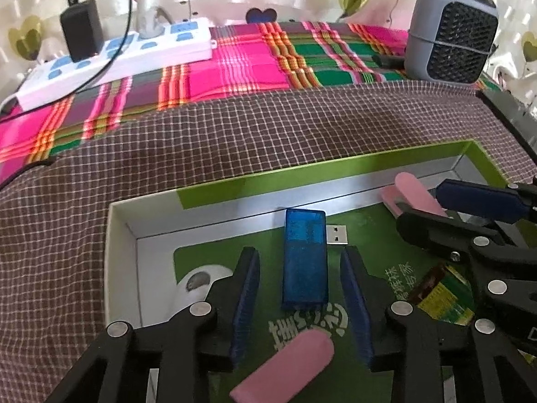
1. Find the distance between the blue USB stick and the camera.
[A] 13.3 centimeters
[B] 3.7 centimeters
[C] 5.6 centimeters
[D] 8.6 centimeters
[A]
2. From this photo, how wide is the blue USB stick?
2.1 centimeters
